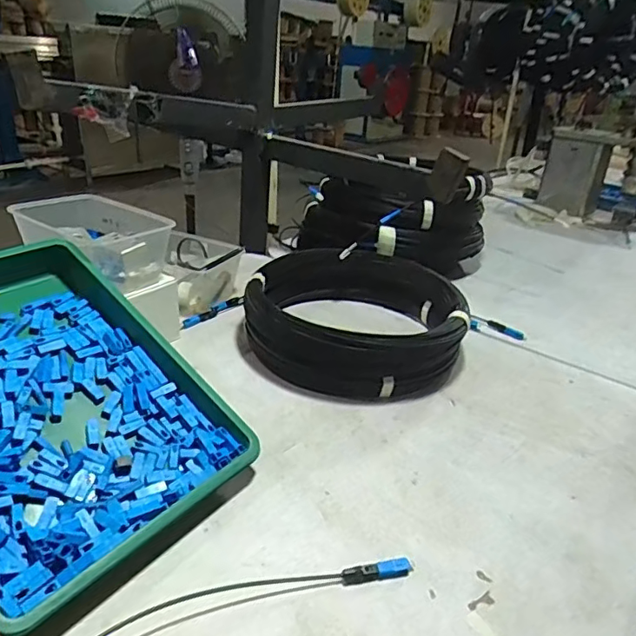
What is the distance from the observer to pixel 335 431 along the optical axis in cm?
56.6

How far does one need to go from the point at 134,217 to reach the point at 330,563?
1.574 feet

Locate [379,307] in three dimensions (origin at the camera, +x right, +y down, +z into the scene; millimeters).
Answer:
(92, -16, 823)

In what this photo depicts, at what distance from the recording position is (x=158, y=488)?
45.0 centimetres

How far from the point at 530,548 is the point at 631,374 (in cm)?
37.5

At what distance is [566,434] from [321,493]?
285 millimetres

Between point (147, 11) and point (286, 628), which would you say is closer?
point (286, 628)

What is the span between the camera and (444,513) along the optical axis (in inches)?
18.68

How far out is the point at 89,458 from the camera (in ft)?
1.483

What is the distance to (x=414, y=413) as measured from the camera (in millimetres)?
598

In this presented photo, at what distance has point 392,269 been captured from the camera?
794mm

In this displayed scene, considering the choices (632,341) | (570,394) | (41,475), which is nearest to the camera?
(41,475)

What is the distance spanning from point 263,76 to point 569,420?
2.276 ft

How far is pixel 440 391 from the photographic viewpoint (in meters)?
0.641

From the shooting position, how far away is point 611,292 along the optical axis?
968 mm

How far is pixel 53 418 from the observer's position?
0.469m

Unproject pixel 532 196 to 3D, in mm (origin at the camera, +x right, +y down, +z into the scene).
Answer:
(609, -345, 1557)

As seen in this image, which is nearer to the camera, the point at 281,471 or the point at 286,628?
the point at 286,628

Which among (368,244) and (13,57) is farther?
(368,244)

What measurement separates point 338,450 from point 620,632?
263 mm

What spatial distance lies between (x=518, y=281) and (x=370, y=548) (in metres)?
0.692

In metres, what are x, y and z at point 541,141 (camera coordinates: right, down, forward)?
(0.609, -0.481, 1.490)

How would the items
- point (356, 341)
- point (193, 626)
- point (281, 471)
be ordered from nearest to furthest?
1. point (193, 626)
2. point (281, 471)
3. point (356, 341)
